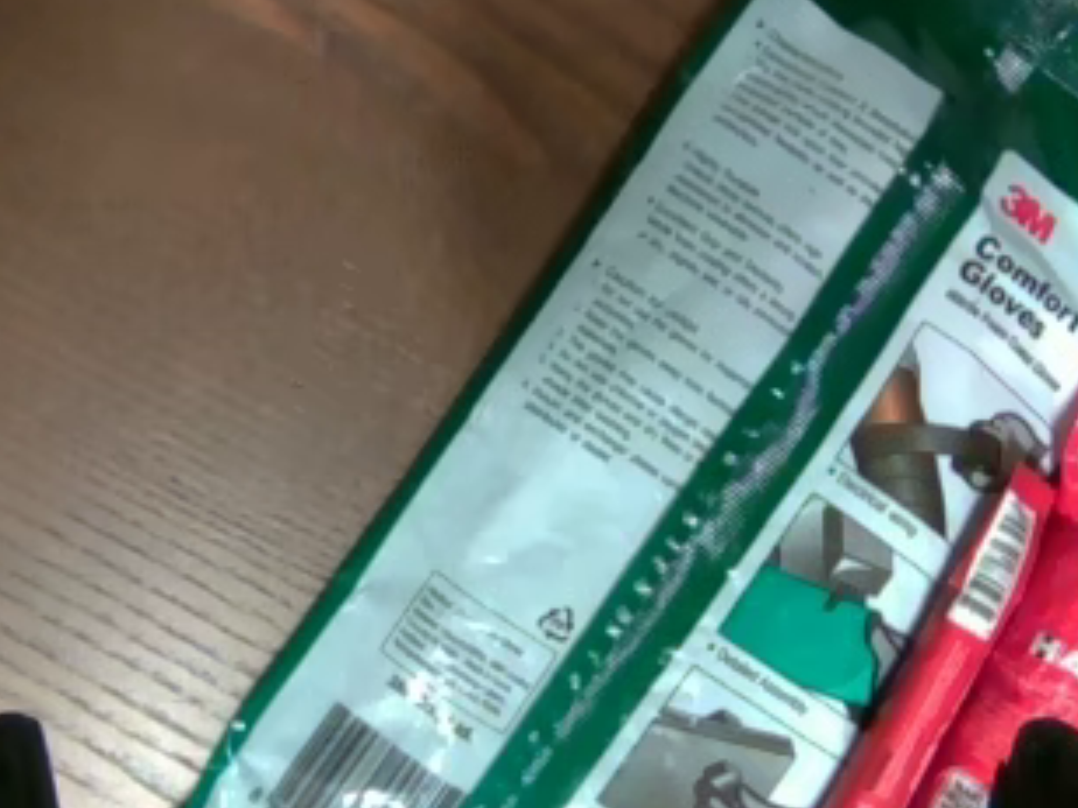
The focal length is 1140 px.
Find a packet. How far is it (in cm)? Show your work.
Position in the image: (953, 187)
Endpoints: (499, 347), (902, 644)
Apparent size = sqrt((902 - 499)**2 + (644 - 347)**2) = 501 px
True size ~ 11.5 cm
Distance = focal length * true size / apparent size = 1140 * 11.5 / 501 = 26.2 cm
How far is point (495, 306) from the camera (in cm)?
27.1
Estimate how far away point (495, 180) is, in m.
0.270
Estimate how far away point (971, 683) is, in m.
0.260
